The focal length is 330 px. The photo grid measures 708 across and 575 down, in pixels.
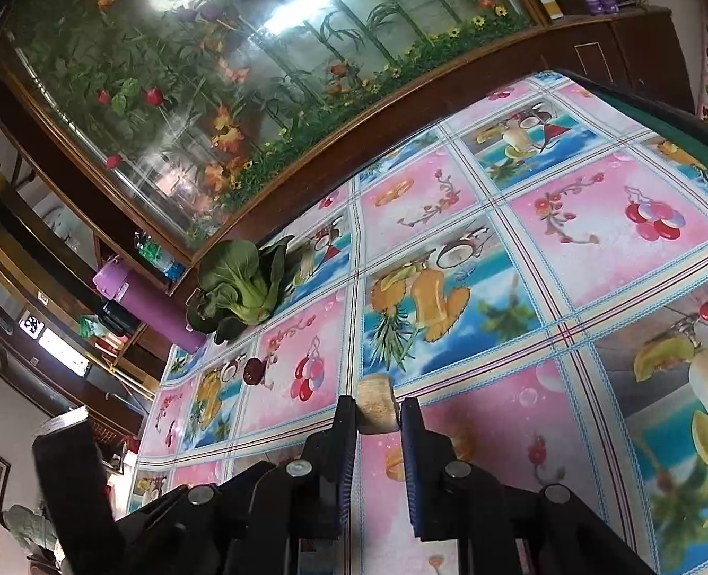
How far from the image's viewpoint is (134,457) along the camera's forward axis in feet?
7.936

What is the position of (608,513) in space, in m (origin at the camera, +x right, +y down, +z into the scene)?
(0.102, 0.089, 0.077)

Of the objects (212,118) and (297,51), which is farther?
(212,118)

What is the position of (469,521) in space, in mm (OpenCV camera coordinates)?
(24, 50, 54)

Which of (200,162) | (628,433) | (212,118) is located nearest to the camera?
(628,433)

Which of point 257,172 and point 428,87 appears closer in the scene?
point 428,87

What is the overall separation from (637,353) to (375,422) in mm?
130

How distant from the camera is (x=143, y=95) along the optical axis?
943mm

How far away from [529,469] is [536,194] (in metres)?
0.205

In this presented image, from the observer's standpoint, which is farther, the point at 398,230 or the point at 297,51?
the point at 297,51

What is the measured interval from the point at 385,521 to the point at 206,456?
0.766ft

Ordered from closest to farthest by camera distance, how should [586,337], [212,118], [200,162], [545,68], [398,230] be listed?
[586,337] → [398,230] → [545,68] → [212,118] → [200,162]

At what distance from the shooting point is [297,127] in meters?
1.126

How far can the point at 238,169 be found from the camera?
118.9cm

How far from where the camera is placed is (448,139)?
0.357 meters

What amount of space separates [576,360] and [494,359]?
0.047 metres

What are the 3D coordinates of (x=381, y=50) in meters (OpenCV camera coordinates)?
(0.076, -0.851, 0.940)

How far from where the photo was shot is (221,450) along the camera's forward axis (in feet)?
0.897

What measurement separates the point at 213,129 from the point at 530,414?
1325 millimetres

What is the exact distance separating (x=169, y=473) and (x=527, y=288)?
44.1 cm

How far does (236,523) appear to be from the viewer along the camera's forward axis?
0.059m

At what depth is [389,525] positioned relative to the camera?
0.136m

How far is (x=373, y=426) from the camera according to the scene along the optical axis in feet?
0.353
